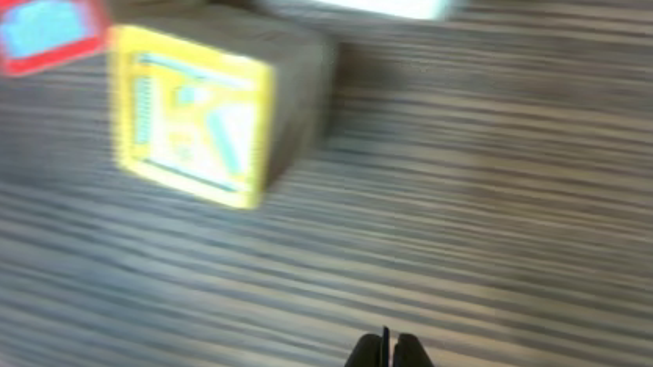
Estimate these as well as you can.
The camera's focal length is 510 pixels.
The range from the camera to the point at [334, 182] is 4.9 inches.
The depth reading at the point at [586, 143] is 3.8 inches.
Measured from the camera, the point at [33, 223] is 6.8 inches away.
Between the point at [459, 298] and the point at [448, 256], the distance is 0.5 inches.
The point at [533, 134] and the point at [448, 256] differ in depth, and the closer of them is the point at [533, 134].
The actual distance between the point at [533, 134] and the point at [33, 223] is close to 6.1 inches.
